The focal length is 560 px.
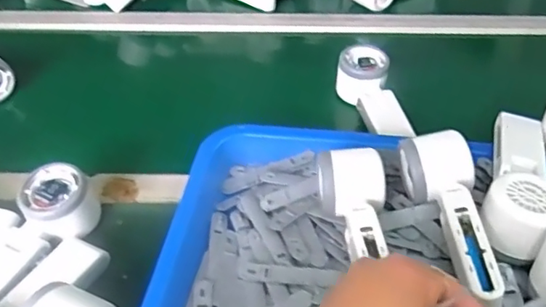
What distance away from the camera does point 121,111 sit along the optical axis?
3.400 ft

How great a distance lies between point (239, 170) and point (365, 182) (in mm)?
148

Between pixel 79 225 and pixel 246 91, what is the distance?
0.639 meters

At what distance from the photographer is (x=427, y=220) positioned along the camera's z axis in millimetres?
479

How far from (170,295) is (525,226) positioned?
0.920 ft

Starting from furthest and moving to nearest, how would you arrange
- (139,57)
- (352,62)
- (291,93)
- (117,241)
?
(291,93) → (139,57) → (352,62) → (117,241)

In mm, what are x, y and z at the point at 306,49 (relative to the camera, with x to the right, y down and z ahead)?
(64, -196, 1047)

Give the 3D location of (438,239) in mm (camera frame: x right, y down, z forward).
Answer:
(140, 72, 469)

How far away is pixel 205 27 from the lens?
2.826 ft

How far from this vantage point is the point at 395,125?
0.632 meters

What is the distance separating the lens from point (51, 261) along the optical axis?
0.491 meters

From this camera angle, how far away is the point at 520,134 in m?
0.516

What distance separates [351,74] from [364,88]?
0.024 m

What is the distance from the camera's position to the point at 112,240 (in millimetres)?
545

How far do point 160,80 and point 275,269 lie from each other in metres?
0.655

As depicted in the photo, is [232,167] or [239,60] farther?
[239,60]

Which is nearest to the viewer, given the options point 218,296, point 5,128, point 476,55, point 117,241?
point 218,296

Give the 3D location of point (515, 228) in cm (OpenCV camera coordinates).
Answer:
(18.8, 5.8, 43.0)

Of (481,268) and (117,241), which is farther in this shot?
(117,241)

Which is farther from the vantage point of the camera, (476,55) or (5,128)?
(476,55)

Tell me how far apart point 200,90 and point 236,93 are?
72 mm

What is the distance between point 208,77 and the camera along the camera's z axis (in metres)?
1.075

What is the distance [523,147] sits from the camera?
503 mm
